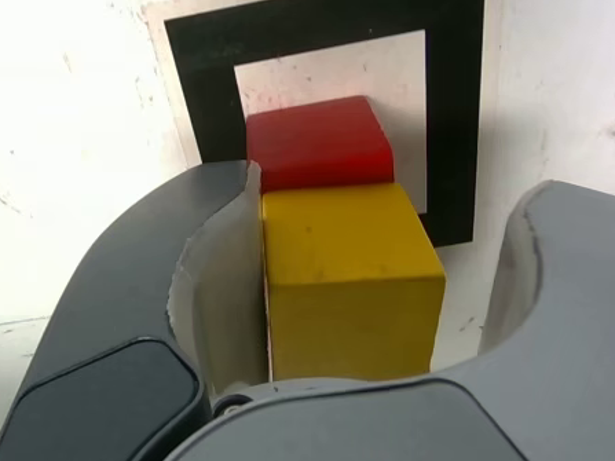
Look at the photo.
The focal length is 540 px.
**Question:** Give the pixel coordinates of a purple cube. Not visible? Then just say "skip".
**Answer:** skip

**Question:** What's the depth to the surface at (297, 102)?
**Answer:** 0.180 metres

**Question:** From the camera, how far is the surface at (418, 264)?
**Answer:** 0.123 metres

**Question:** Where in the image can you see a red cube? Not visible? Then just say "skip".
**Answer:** (317, 145)

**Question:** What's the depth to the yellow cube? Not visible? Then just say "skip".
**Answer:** 0.120 metres

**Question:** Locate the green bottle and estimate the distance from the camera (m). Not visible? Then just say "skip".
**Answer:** skip

